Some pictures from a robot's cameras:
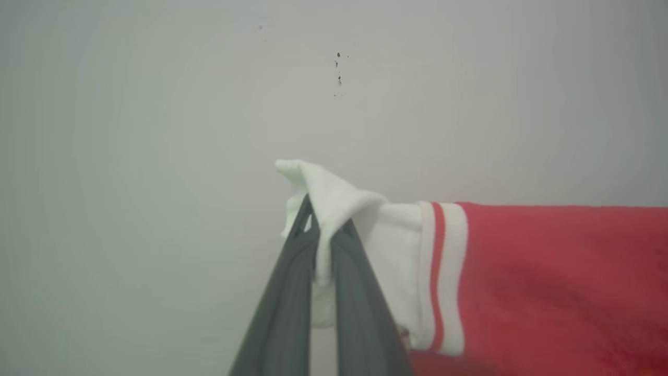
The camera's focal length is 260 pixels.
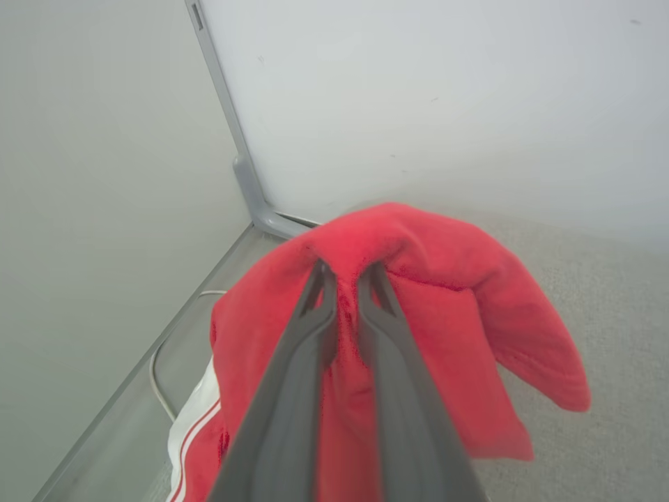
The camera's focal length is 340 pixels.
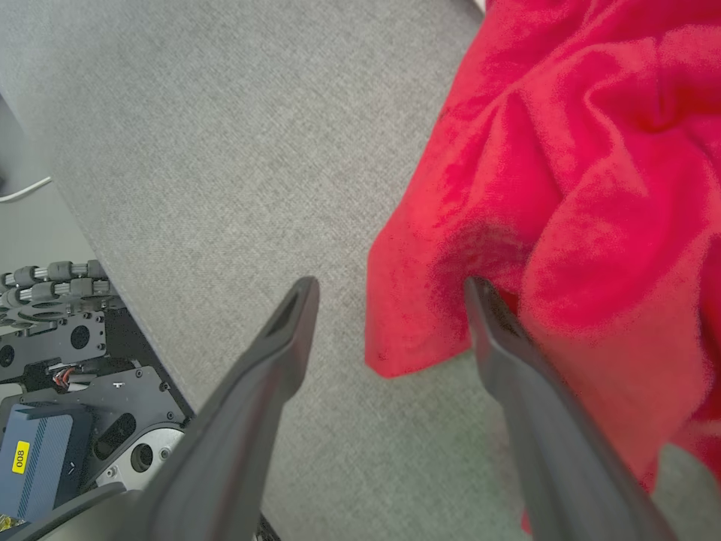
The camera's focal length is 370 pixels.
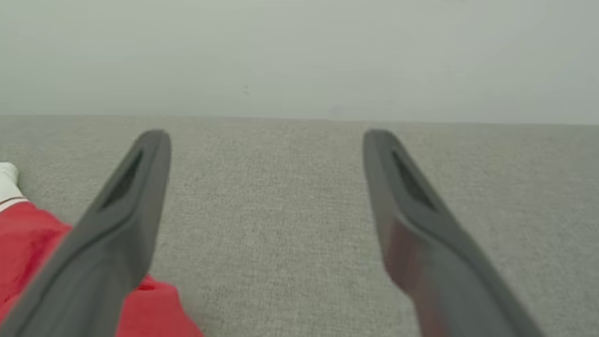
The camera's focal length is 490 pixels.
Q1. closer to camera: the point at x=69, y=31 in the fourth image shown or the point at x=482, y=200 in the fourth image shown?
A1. The point at x=482, y=200 in the fourth image shown.

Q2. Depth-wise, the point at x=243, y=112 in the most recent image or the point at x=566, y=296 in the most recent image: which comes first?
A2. The point at x=566, y=296 in the most recent image.

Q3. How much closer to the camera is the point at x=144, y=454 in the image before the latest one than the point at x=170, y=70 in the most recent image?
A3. 31.8 cm.

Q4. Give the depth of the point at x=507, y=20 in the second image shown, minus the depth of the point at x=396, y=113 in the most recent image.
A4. -31.5 cm.

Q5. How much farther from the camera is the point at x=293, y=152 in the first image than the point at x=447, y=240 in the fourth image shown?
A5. 22.3 cm.

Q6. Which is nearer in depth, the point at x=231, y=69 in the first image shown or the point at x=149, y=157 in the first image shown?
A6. The point at x=231, y=69 in the first image shown.

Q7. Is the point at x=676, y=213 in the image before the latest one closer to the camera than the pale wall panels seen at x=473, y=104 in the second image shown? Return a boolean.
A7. True

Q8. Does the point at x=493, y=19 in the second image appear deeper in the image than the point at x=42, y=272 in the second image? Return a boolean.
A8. False

